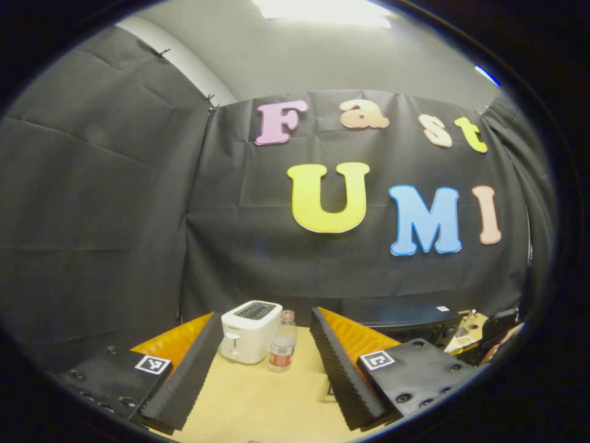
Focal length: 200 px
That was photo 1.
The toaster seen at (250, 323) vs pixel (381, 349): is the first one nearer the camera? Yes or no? No.
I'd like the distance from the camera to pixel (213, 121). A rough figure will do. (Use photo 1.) Roughly 107 centimetres.
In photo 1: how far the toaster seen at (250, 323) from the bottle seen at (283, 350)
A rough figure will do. Roughly 12 centimetres.
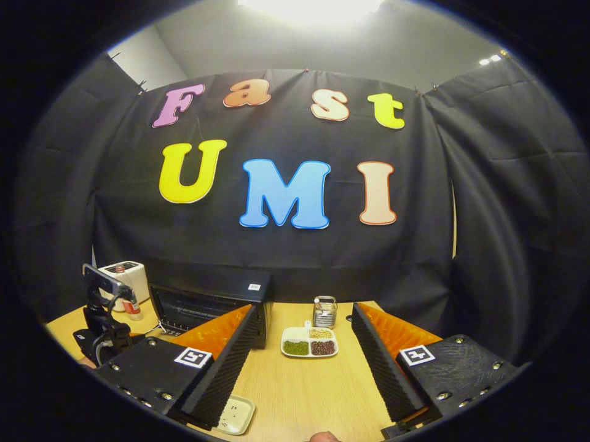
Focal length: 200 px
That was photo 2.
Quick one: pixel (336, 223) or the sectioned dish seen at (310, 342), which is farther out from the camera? Pixel (336, 223).
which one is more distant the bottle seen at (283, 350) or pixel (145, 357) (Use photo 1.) The bottle seen at (283, 350).
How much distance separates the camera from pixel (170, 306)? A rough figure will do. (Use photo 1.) Roughly 67 centimetres.
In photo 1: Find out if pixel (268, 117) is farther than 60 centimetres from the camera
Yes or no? Yes.
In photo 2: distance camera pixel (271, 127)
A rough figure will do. Roughly 76 centimetres.
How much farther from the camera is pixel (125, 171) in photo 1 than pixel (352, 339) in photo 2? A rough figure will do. 8 centimetres.
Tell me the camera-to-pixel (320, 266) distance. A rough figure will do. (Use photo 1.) Roughly 77 centimetres.
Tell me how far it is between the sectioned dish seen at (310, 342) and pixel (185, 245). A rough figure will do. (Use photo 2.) Roughly 64 centimetres.
